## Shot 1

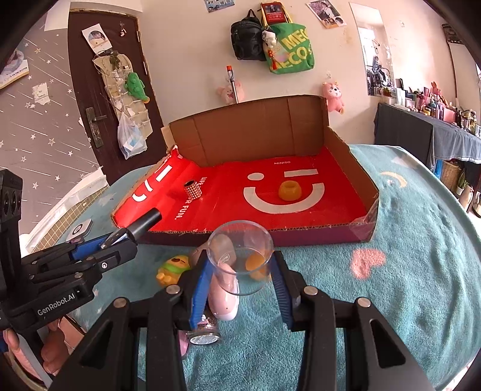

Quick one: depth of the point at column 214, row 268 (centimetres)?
10.6 cm
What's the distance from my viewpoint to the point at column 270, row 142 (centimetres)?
38.4 cm
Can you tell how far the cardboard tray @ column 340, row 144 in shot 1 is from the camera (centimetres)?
24.6 cm
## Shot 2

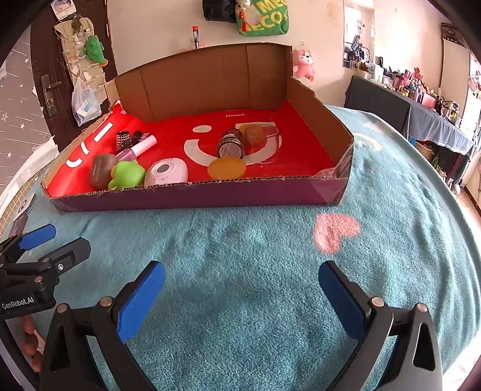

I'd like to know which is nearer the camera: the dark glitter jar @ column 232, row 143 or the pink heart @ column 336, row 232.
The pink heart
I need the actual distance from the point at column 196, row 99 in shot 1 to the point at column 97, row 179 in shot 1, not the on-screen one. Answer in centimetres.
97.6 cm
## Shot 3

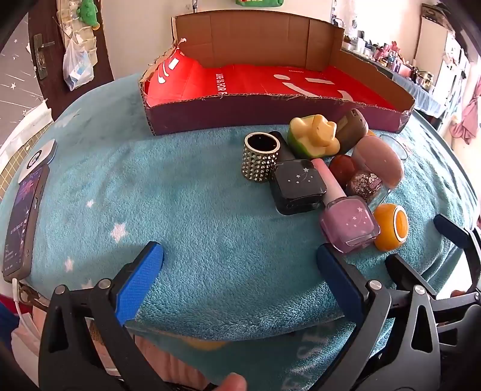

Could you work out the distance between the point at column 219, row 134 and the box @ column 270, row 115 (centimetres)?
5.6 cm
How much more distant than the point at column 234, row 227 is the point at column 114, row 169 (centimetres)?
3.3 cm
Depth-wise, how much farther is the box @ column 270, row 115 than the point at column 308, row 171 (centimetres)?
5.1 cm
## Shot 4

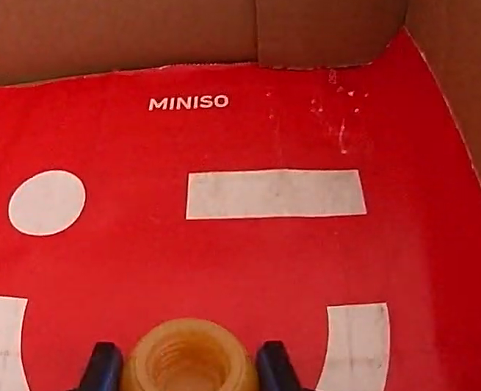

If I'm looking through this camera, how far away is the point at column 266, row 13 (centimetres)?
18.4 cm
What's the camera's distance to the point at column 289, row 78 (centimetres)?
20.2 cm
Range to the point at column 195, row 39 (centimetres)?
19.7 cm
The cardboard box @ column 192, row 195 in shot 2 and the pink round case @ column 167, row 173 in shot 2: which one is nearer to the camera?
The cardboard box
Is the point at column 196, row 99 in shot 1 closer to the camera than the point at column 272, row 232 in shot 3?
No
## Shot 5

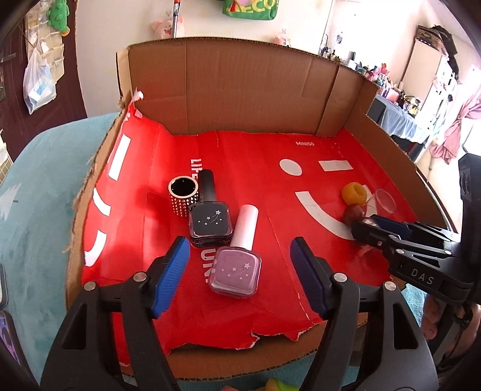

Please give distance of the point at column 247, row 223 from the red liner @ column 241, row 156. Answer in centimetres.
10.6 cm
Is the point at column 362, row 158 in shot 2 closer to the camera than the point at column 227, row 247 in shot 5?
No
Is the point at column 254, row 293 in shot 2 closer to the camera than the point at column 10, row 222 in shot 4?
Yes
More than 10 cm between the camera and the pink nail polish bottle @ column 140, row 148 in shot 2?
Yes
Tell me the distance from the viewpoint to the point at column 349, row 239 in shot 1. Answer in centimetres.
17.9 cm
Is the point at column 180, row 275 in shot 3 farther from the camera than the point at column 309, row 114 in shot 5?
No
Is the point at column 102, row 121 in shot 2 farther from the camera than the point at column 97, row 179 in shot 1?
No
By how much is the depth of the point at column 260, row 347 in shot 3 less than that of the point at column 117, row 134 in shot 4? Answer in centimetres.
10.9 cm
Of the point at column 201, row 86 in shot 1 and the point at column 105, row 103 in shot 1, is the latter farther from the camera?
No
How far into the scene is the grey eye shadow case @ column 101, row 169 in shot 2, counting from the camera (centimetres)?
19.0 cm
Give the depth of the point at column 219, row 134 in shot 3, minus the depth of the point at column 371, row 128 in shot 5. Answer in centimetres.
-5.9 cm
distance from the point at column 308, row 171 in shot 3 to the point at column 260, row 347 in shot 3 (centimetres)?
11.7 cm
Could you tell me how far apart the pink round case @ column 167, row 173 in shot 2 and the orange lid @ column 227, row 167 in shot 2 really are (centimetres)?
5.8 cm
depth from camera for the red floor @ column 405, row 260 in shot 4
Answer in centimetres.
14.4 cm
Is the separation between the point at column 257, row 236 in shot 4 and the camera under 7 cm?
No
